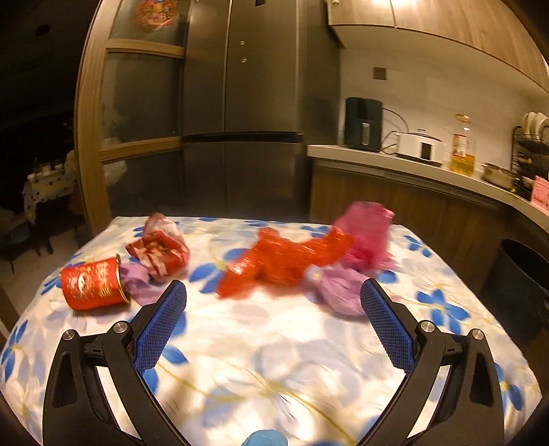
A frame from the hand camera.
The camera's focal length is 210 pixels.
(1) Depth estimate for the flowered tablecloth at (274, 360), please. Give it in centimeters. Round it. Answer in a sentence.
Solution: The flowered tablecloth at (274, 360) lies at roughly 16cm from the camera.
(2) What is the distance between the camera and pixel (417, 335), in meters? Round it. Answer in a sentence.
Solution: Seen from the camera, pixel (417, 335) lies at a depth of 0.06m.
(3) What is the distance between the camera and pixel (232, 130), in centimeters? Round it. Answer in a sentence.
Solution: Measured from the camera, pixel (232, 130) is 88cm away.
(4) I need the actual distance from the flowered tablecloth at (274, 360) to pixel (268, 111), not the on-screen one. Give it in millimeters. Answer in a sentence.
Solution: Taking depth into account, the flowered tablecloth at (274, 360) and pixel (268, 111) are 827mm apart.
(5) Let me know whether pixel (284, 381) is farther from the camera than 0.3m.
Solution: no
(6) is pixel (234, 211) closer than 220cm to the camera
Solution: yes
